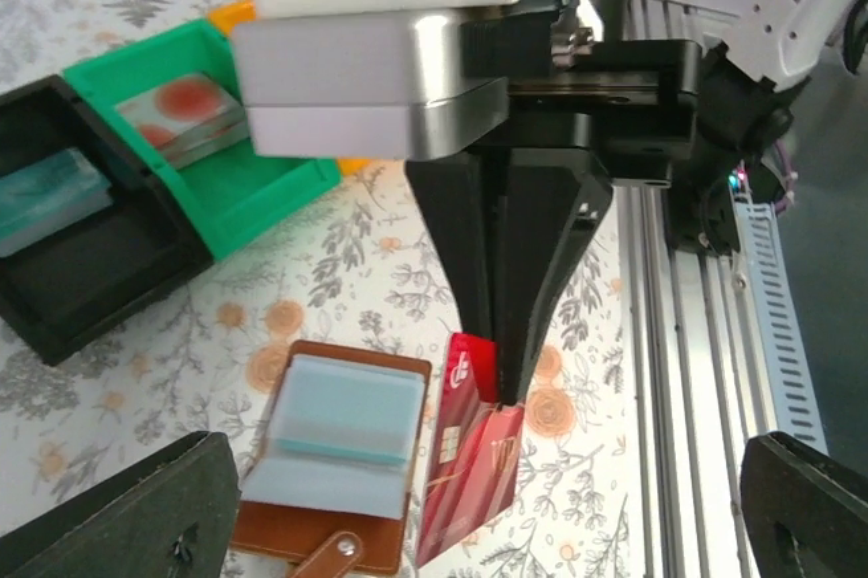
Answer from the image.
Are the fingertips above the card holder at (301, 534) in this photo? yes
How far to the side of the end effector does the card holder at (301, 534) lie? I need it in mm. left 104
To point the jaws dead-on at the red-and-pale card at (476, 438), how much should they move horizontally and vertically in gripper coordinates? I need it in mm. left 4 / down 45
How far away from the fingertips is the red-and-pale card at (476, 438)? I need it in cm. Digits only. 7.2
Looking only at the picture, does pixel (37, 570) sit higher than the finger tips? no
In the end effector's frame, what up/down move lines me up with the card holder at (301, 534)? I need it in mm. down 204
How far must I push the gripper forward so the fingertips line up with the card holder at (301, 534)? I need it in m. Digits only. 0.151
